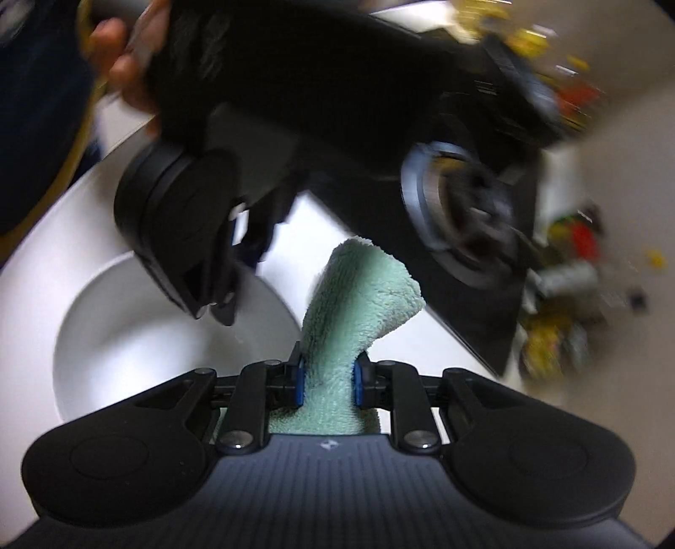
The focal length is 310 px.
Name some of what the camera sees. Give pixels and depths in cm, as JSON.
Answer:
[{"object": "bowl", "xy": [139, 338], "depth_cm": 22.5}, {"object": "folded green cloth", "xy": [359, 304], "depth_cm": 11.5}]

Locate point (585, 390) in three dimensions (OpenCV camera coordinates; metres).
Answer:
(0.385, 0.172, 0.326)

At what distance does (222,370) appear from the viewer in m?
0.245

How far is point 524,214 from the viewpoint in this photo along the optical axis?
1.571 feet

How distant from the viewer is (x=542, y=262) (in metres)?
0.460

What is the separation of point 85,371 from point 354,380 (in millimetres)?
228

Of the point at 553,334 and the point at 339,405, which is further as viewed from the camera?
the point at 553,334

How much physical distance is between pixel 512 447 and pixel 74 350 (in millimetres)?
268

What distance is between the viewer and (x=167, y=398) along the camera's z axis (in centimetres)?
7.3

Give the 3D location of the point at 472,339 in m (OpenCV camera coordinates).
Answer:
(0.186, 0.083, 0.369)

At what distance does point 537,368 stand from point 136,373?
0.499 m

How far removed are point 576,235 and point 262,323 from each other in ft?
1.765

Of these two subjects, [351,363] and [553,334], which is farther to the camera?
[553,334]

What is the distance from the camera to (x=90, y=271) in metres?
0.218

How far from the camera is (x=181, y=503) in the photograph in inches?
1.43

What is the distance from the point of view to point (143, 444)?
48mm

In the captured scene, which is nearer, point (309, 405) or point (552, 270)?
point (309, 405)

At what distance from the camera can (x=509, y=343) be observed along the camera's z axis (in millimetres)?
394
